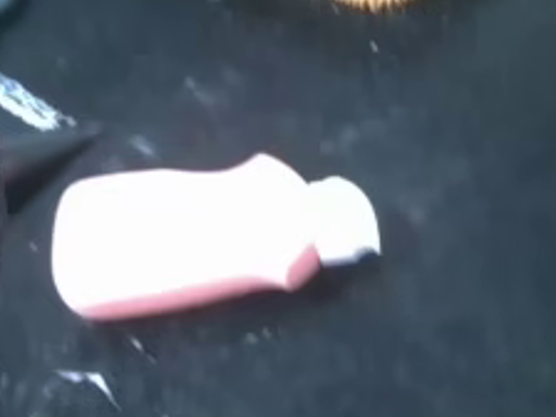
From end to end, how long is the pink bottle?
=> about 11.8 cm
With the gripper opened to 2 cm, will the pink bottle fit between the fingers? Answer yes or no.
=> no
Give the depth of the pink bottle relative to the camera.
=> about 28.7 cm
